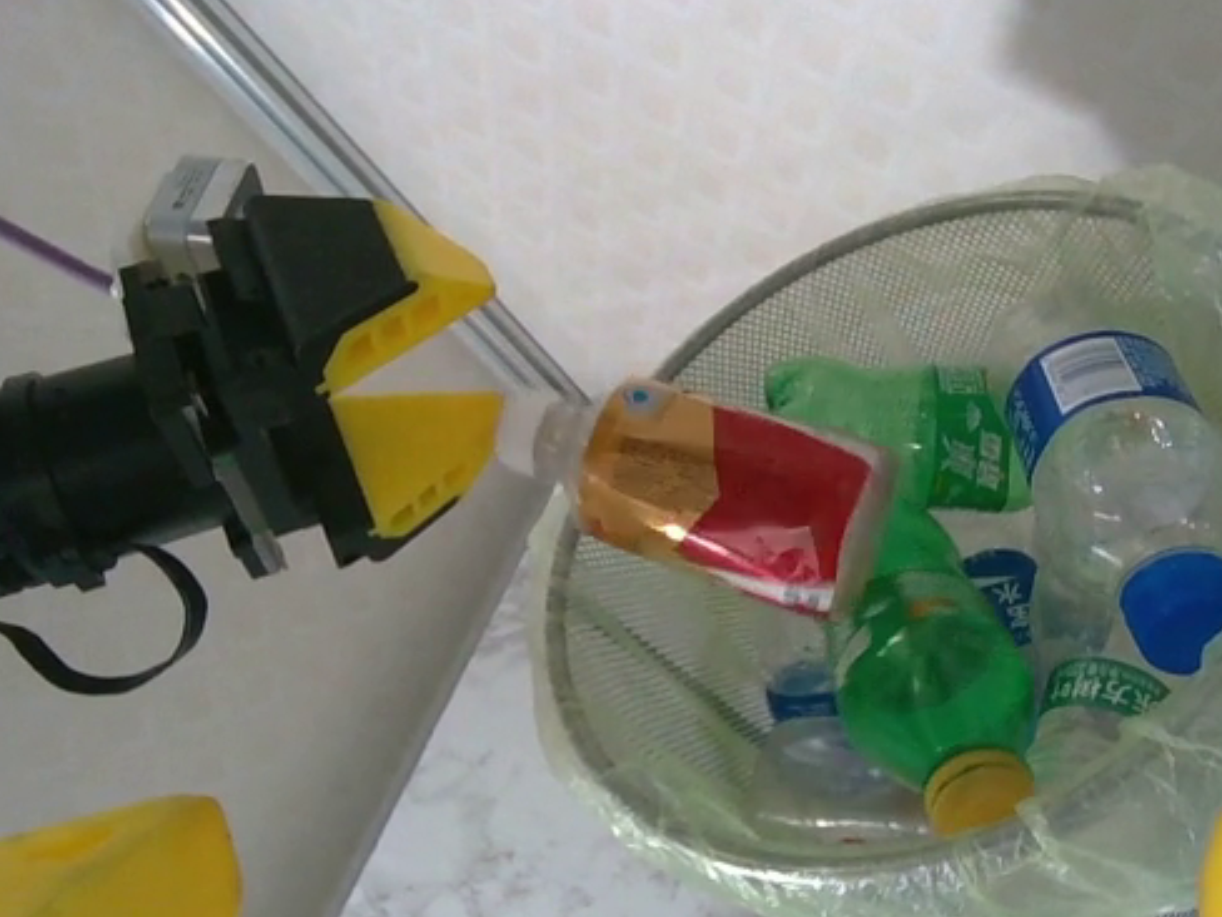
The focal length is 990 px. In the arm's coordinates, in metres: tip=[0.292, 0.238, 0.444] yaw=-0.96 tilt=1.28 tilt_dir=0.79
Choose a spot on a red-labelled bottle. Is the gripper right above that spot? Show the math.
Red-labelled bottle: at (727, 494)
Where the gripper would land: below the image
Error right in the image: about -0.060 m
Error up in the image: about 0.168 m
Image right, in the arm's axes = (cos(yaw), sin(yaw)) = (cos(-0.96), sin(-0.96)) = (0.574, -0.819)
Image up, in the arm's axes = (-sin(yaw), cos(yaw)) = (0.819, 0.574)
Move = error right * image right + error up * image up = -0.060 * (0.574, -0.819) + 0.168 * (0.819, 0.574) = (0.103, 0.146) m
Goal = tip + move = (0.292, 0.238) + (0.103, 0.146) = (0.395, 0.384) m
Distance to move = sqrt(0.103^2 + 0.146^2) = 0.179 m
Lined up (within 0.02 m)? 0.179 >= 0.02, so no
